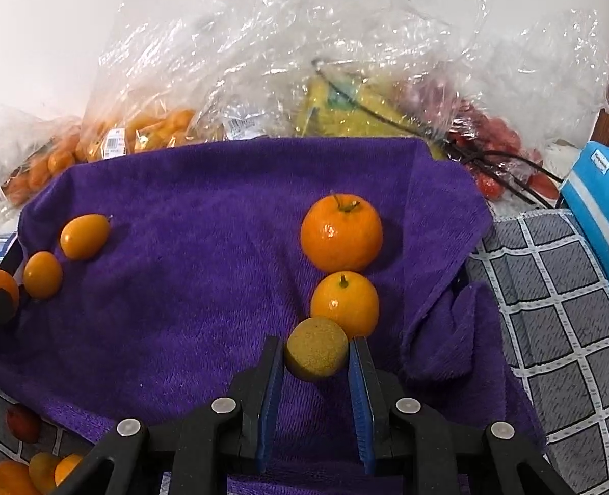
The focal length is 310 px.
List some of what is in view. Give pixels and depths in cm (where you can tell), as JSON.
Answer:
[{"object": "grid-patterned cloth", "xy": [590, 353]}, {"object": "glossy stemmed mandarin", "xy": [344, 303], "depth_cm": 12.6}, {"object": "small yellowish fruit", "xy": [316, 349], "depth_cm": 10.7}, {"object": "larger stemmed mandarin", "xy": [341, 232], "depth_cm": 15.1}]

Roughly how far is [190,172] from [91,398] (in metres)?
0.177

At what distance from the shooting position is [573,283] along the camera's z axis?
0.142 metres

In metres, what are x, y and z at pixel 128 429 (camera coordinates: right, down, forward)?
(-0.045, 0.045, 0.060)

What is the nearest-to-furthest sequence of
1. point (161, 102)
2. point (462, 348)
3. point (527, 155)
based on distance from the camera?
point (462, 348)
point (527, 155)
point (161, 102)

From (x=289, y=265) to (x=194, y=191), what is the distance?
11.4cm

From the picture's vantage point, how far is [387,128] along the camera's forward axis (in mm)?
228

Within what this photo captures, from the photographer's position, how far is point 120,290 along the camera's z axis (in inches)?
6.89

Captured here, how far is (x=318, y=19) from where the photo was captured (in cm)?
20.6

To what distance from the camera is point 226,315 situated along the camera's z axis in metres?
0.159

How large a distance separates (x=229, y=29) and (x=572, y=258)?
1.125 feet

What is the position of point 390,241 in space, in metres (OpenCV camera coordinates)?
(0.051, -0.004, 0.182)

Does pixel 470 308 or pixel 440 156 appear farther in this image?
pixel 440 156

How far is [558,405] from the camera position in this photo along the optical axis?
0.338ft

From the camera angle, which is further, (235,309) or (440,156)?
(440,156)

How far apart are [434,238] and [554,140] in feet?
0.996

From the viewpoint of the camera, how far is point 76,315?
0.163 meters

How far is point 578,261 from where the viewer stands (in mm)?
148
